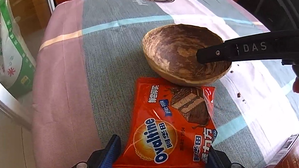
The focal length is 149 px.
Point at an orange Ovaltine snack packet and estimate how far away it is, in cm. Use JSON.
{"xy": [169, 130], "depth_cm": 10.3}
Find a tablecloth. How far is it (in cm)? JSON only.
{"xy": [104, 46], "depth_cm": 18.5}
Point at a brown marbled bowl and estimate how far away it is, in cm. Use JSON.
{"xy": [179, 57], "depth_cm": 17.8}
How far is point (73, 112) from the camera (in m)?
0.13
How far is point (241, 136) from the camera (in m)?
0.14
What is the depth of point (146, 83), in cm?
13.6
